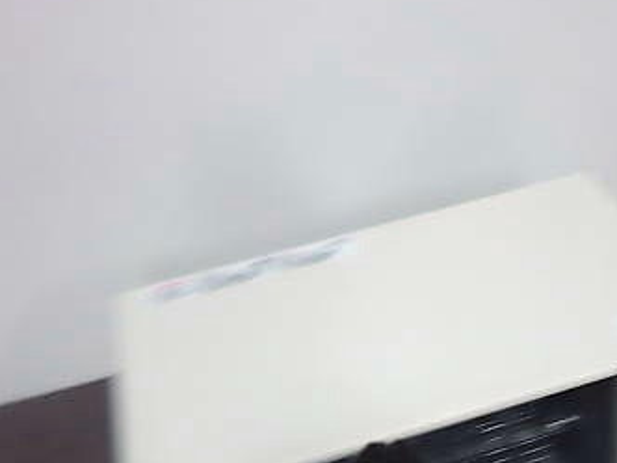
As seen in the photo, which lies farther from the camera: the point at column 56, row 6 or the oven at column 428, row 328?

the point at column 56, row 6

